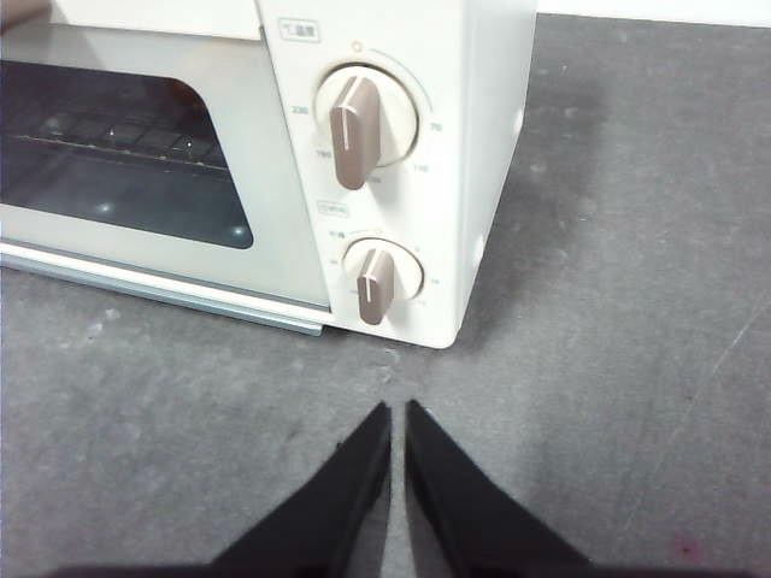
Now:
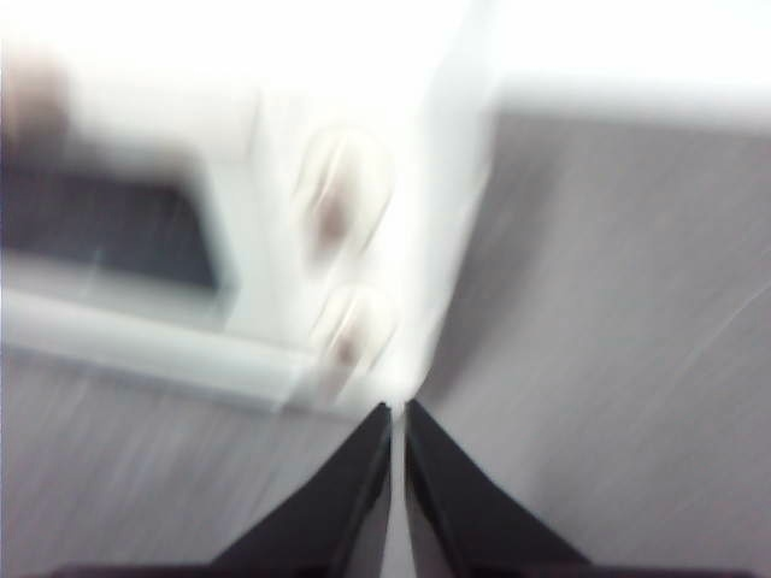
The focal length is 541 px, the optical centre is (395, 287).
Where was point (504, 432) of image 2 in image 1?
[545, 392]
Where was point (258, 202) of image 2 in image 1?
[269, 129]
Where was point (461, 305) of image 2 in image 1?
[499, 251]
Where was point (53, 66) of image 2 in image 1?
out of view
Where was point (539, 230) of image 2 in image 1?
[586, 167]
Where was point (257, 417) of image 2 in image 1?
[277, 369]
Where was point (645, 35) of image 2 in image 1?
out of view
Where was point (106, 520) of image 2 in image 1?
[120, 476]
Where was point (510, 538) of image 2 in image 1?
on the gripper
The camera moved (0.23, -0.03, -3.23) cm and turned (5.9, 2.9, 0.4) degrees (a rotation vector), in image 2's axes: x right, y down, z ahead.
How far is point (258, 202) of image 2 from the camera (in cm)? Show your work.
Match in image 1: (269, 129)
Lens distortion: small
Corrected for the turn = (269, 129) rotated by (-5.9, -2.9, -0.4) degrees = (242, 187)
Shift in x = 242 - 258 = -16 px
Pixels from centre = 242 - 395 = -153 px
Depth = (focal length * move right - pixels from centre * move ahead) / shift = (541 * 0.23 - (-153) * (-3.23)) / (-16) = (124.43 - 494.19) / (-16) = -369.76 / (-16) = 23.1 cm
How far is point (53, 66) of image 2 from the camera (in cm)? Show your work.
Match in image 1: out of view, so can't triangulate
Depth by eye ≈ 21.2 cm
